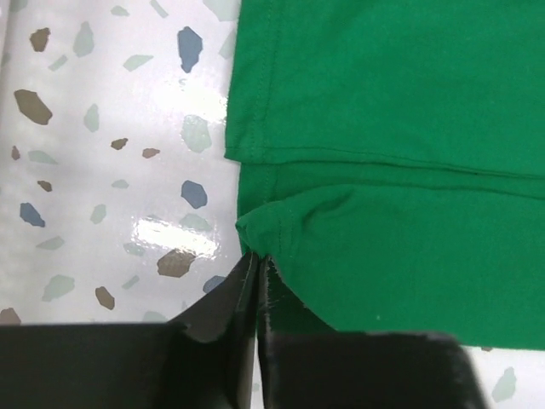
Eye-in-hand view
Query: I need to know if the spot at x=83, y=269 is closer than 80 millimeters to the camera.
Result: No
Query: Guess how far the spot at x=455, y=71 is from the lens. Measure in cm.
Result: Roughly 16.8 centimeters
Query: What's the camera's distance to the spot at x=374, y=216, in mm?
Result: Roughly 174 millimeters
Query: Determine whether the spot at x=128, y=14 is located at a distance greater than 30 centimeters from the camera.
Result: No
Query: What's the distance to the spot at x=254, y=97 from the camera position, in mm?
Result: Roughly 165 millimeters
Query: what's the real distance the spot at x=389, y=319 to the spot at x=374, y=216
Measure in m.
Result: Roughly 0.057 meters
